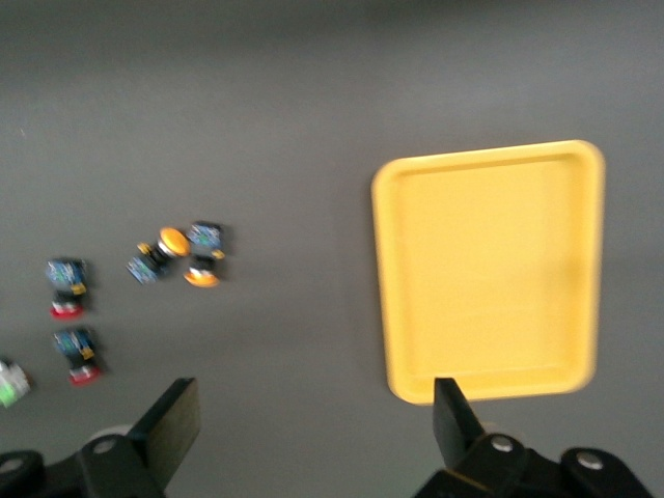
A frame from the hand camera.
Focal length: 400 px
Given the surface at x=404, y=471 and the surface at x=541, y=302, return the one farther from the camera.
surface at x=404, y=471
Assess if the surface at x=360, y=444 is at a larger distance from the camera than the surface at x=640, y=182. Answer yes or no.
Yes
What's the distance from my viewpoint to the surface at x=414, y=365 (cm)? Number only.
56.5
For this image, determine the depth of the surface at x=177, y=297. Answer in cm. Number only.
55.5
What is the depth value of the surface at x=422, y=380 (cm)? Number only.
56.7
